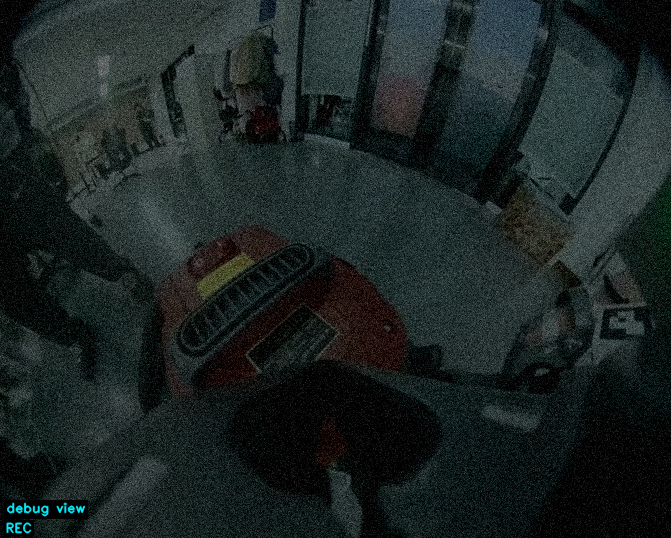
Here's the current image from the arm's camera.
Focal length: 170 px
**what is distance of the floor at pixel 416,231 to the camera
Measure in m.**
0.931

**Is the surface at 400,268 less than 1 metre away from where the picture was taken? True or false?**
True

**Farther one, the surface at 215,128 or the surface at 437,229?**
surface at 215,128

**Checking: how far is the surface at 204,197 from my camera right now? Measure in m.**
0.998

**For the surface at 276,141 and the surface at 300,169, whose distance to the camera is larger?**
surface at 276,141

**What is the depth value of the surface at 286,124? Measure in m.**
1.810

